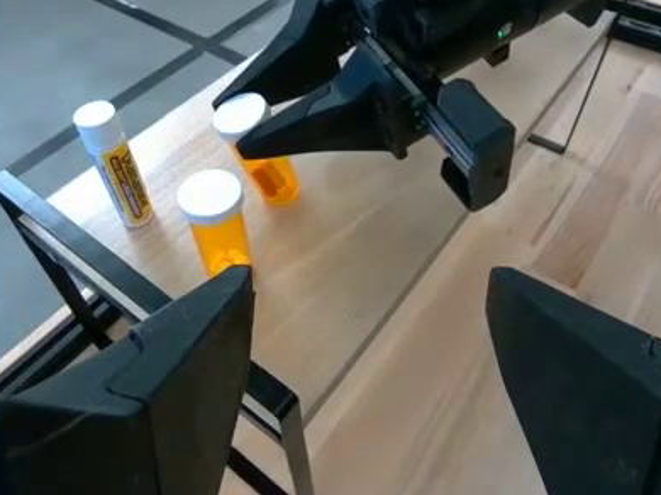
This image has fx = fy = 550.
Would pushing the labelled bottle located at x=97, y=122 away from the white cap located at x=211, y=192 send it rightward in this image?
no
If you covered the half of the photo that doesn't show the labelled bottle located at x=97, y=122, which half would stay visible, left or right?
left
